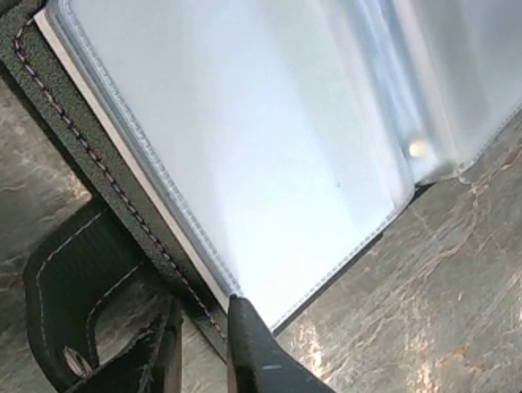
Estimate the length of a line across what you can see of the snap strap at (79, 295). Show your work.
Physical size ≈ 3.0 cm
Edges: (28, 338), (137, 248)
Size in the image = √((137 − 28)² + (338 − 248)²) = 141 px
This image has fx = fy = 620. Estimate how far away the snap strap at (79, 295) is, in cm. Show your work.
Depth = focal length × physical size ÷ size in the image = 620 × 3.0 ÷ 141 = 13.2 cm
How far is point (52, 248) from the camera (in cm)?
13.0
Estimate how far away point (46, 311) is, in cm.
13.0
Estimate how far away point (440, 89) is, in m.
0.16
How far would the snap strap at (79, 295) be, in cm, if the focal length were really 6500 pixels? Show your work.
Depth = focal length × physical size ÷ size in the image = 6500 × 3.0 ÷ 141 = 138.3 cm
